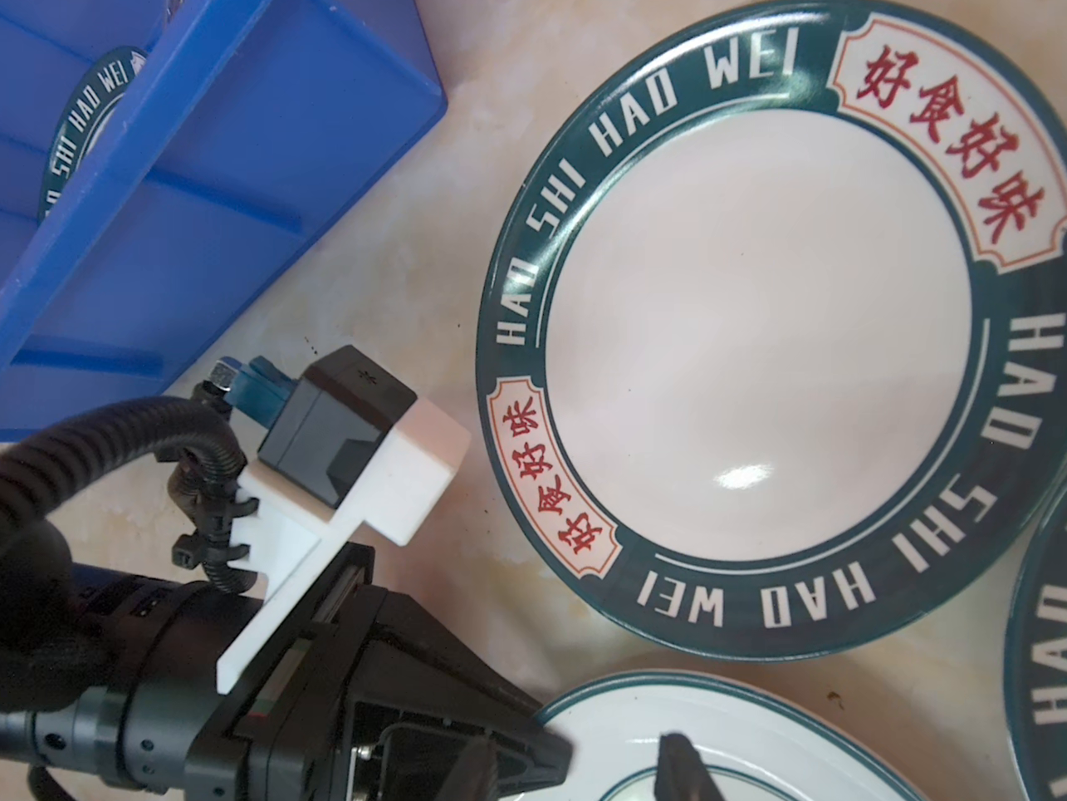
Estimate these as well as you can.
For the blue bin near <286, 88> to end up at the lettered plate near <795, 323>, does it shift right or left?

right

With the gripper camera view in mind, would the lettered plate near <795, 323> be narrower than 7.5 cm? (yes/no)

no

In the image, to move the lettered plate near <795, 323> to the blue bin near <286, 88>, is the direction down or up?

up

